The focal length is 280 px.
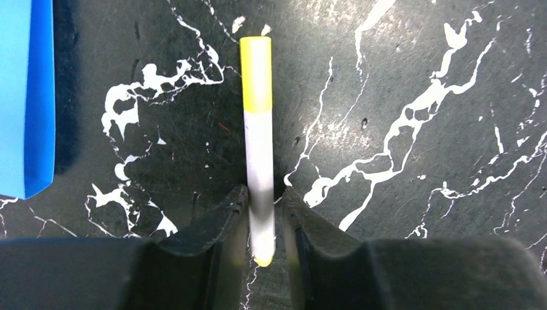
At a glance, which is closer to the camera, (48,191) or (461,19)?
(461,19)

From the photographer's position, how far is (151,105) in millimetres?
127

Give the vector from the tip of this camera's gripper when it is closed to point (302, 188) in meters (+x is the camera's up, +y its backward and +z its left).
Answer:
(0.001, -0.001, -0.021)

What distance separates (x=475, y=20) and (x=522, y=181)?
0.098m

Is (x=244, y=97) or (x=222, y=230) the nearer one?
(x=222, y=230)

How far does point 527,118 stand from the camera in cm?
13.8

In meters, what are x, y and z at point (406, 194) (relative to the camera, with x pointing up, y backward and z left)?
(-0.021, -0.155, -0.077)

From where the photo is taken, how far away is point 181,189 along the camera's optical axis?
14.8cm

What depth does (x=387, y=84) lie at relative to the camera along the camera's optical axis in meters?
0.128

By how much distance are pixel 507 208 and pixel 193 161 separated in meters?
0.184

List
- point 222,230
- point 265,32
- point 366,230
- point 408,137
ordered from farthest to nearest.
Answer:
1. point 366,230
2. point 408,137
3. point 265,32
4. point 222,230

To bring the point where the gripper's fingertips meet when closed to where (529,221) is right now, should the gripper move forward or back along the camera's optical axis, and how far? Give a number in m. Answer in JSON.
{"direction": "forward", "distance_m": 0.019}

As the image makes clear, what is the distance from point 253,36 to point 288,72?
0.021m

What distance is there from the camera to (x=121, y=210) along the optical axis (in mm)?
153

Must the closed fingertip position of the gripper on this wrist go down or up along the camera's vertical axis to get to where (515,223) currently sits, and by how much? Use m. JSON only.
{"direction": "down", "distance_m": 0.023}

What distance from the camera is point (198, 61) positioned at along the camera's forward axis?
0.393ft

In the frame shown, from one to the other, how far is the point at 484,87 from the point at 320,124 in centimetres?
7.8

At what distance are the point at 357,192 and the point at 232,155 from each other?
71mm

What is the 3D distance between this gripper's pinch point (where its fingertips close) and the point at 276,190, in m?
0.007

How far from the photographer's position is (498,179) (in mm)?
154

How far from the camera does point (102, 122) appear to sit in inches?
5.12

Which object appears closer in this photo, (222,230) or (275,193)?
(222,230)

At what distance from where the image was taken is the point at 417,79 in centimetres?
12.7

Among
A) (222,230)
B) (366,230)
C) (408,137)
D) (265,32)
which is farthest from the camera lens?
(366,230)

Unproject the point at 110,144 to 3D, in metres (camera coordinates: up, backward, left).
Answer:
(0.007, -0.135, 0.077)

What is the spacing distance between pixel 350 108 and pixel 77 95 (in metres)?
0.125

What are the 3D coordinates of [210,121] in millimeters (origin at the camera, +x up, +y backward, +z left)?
(17, -132, 27)
